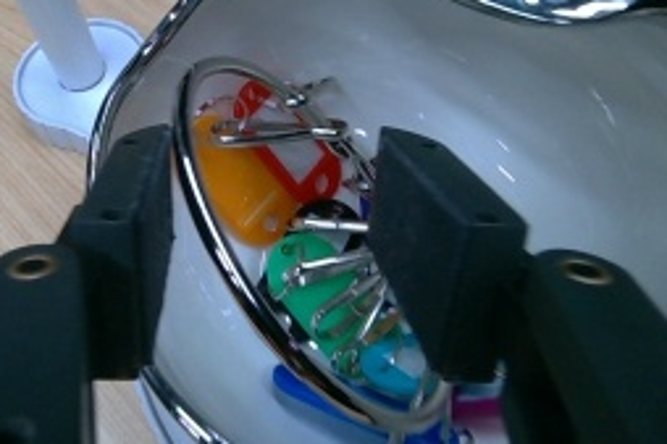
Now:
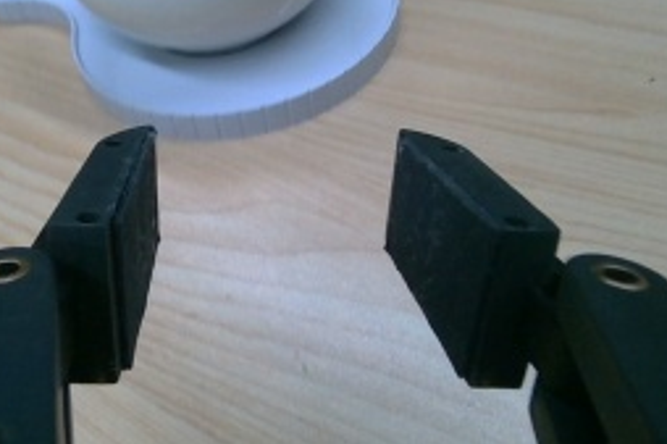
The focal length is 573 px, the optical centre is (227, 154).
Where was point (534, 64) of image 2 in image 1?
out of view
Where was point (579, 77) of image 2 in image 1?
out of view
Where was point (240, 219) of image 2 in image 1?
out of view
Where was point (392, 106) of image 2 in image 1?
out of view
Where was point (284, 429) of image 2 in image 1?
out of view
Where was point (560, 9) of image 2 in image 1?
out of view
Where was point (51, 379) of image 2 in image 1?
on the gripper
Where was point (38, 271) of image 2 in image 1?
on the gripper
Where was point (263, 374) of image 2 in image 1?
out of view
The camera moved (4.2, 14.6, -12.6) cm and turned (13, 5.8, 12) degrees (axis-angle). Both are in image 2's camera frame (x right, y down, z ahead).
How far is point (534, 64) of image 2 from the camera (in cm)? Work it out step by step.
Match in image 1: out of view, so can't triangulate
Depth ≈ 24.9 cm
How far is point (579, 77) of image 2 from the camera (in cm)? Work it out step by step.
Match in image 1: out of view, so can't triangulate
Depth ≈ 23.9 cm
